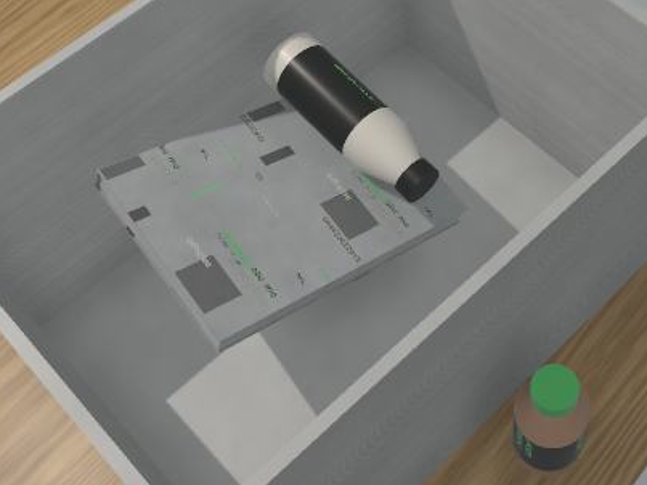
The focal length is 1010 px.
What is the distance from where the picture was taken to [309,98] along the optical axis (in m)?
0.703

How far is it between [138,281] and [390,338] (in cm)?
20.4

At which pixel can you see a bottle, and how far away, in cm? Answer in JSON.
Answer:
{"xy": [349, 114], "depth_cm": 68.9}

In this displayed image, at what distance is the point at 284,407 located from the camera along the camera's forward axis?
2.438 ft

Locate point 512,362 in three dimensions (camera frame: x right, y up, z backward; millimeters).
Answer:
(127, -80, -667)

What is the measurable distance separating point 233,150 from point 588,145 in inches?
10.48

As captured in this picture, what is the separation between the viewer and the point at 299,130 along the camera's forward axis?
28.58 inches

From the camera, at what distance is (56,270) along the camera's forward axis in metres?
0.773

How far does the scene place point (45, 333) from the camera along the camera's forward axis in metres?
0.802

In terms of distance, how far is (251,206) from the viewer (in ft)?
2.232

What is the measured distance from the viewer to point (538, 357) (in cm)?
70.8

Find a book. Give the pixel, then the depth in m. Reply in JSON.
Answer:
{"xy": [262, 219], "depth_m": 0.676}

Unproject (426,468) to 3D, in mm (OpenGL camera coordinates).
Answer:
(70, -153, -685)

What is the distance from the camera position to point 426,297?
0.767 m
